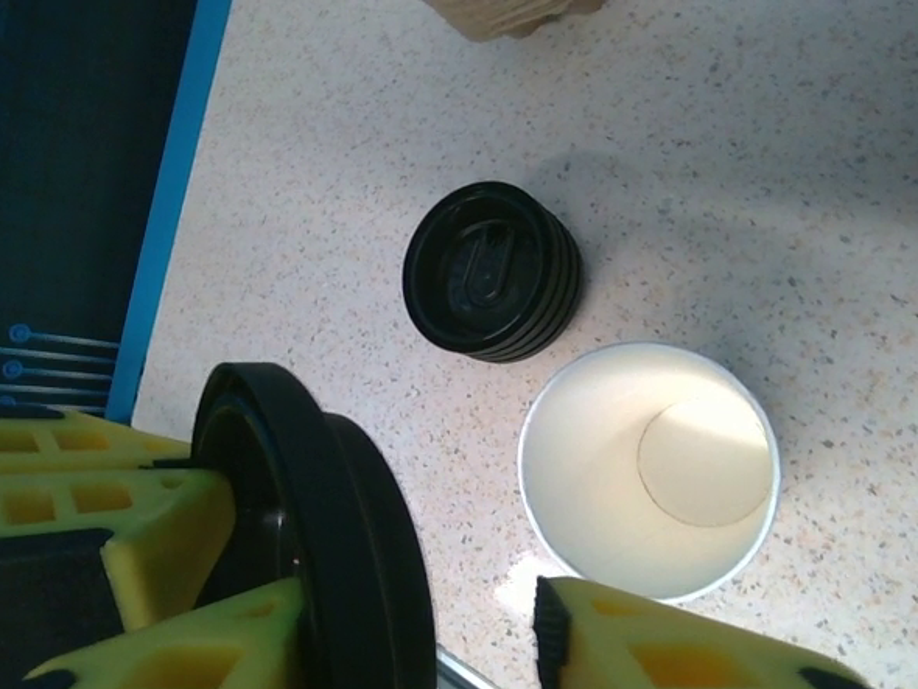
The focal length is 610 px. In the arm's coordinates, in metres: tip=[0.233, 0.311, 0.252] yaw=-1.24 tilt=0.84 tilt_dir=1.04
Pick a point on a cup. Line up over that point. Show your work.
Cup: pixel (649, 454)
Spot straight below the gripper: (734, 508)
Error right in the picture ~ -0.036 m
Error up in the picture ~ 0.026 m
Picture right, in the arm's axes = (cos(yaw), sin(yaw)) = (cos(-1.24), sin(-1.24)) = (0.325, -0.946)
Picture up, in the arm's axes = (-sin(yaw), cos(yaw)) = (0.946, 0.325)
Move = error right * picture right + error up * picture up = -0.036 * (0.325, -0.946) + 0.026 * (0.946, 0.325) = (0.013, 0.043) m
New position = tip + move = (0.233, 0.311) + (0.013, 0.043) = (0.246, 0.354) m
Length of the move = sqrt(0.013**2 + 0.043**2) = 0.045 m
Lined up already (within 0.02 m)? 0.045 >= 0.02, so no
